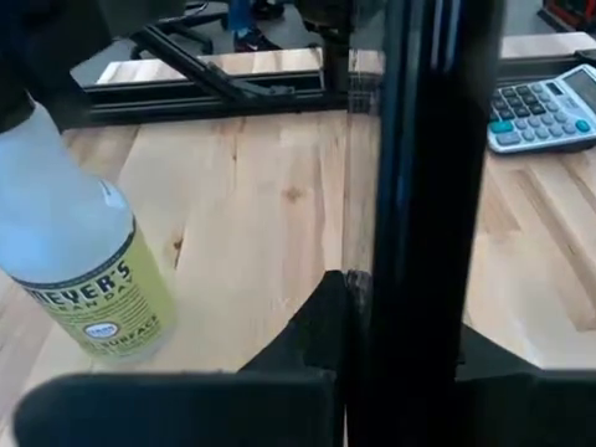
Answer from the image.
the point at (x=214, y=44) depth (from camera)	223 centimetres
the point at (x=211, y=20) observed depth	230 centimetres
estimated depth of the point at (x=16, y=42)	17 centimetres
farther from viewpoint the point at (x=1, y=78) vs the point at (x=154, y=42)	The point at (x=154, y=42)
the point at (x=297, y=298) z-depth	32 centimetres
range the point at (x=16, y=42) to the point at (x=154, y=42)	31 centimetres
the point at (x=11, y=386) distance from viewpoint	29 centimetres
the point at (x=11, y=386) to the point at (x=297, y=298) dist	21 centimetres
